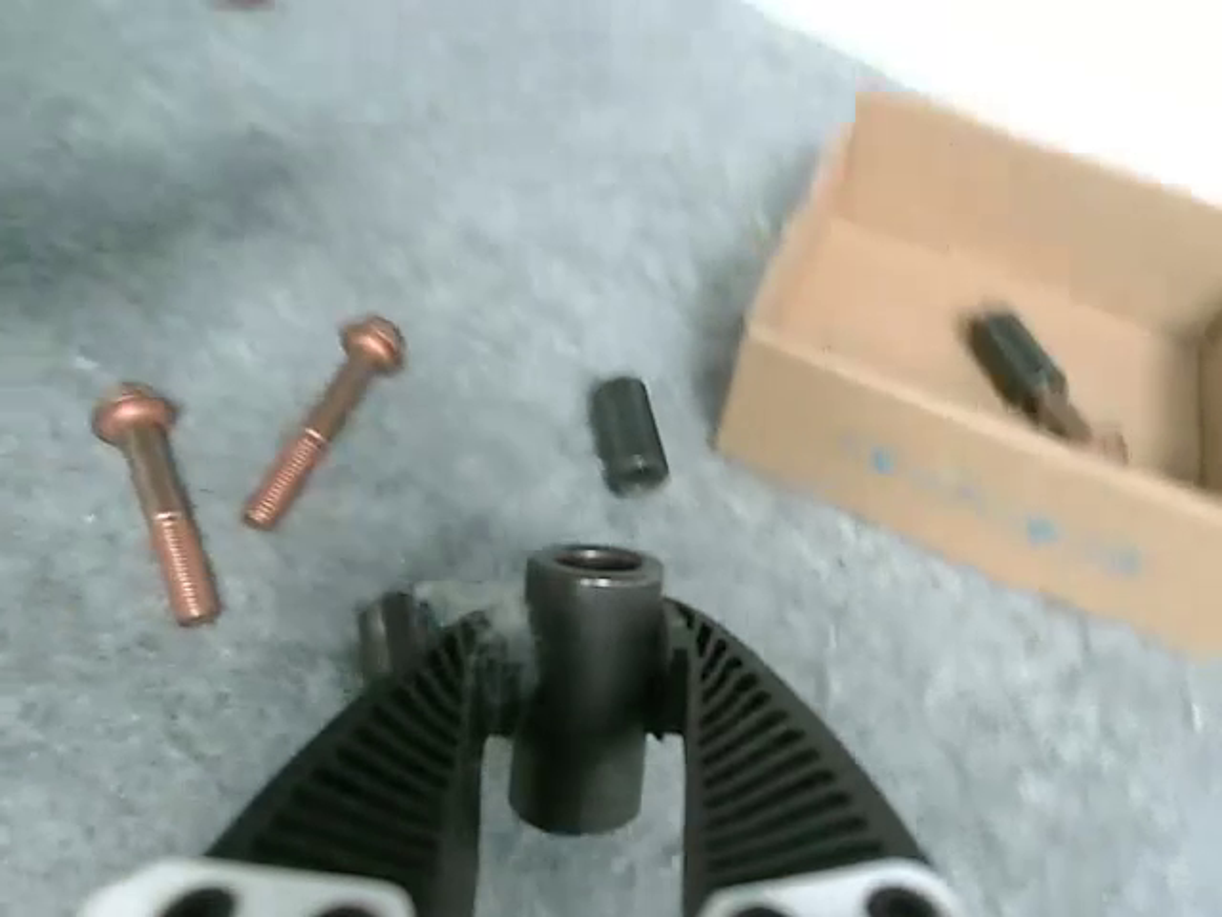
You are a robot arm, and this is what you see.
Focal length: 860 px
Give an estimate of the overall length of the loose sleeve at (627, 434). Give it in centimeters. 3.6
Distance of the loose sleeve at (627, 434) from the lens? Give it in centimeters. 24.7
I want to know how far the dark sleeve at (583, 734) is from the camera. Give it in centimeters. 11.5
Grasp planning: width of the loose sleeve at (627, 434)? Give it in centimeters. 1.8
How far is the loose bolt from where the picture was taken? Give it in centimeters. 21.8
